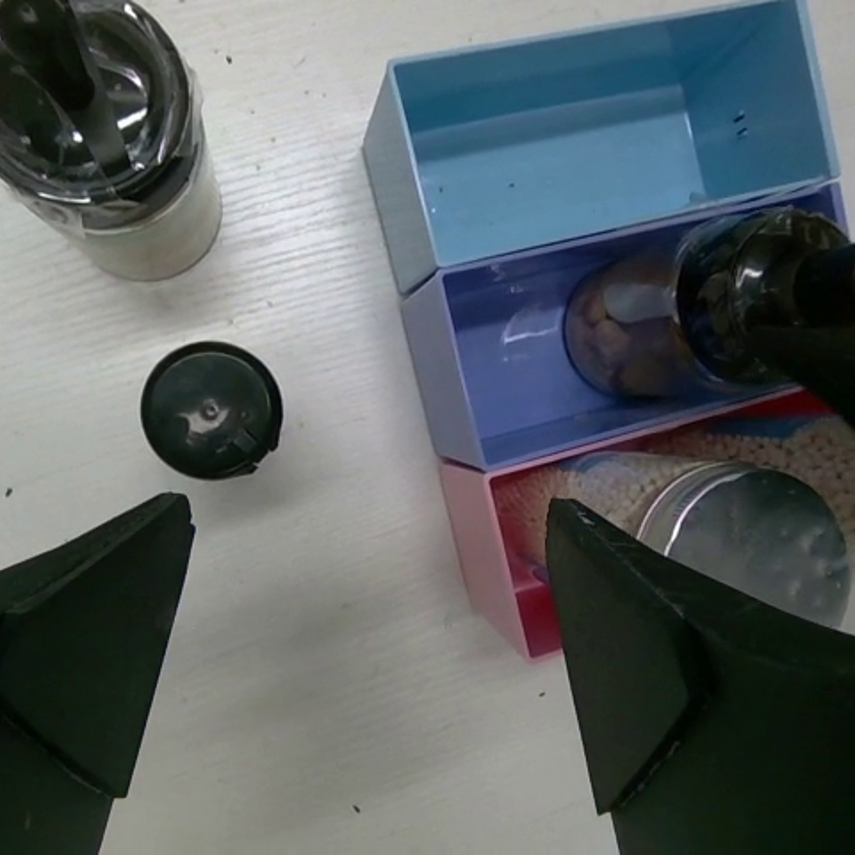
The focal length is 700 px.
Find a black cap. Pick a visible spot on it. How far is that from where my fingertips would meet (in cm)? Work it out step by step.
Where the fingertips would meet: at (364, 513), depth ≈ 14.9 cm
Black cap: at (211, 399), depth ≈ 20.4 cm
Forward = object depth − fingertip depth = 20.4 − 14.9 = 5.5 cm
Right of the fingertips ≈ -4.7 cm
Down from the fingertips ≈ -2.7 cm
Total distance = √(forward² + right² + down²) = √(5.5² + (-4.7)² + (-2.7)²) = 7.7 cm
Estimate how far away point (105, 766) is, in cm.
10.9
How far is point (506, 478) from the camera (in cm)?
29.3
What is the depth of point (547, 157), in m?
0.323
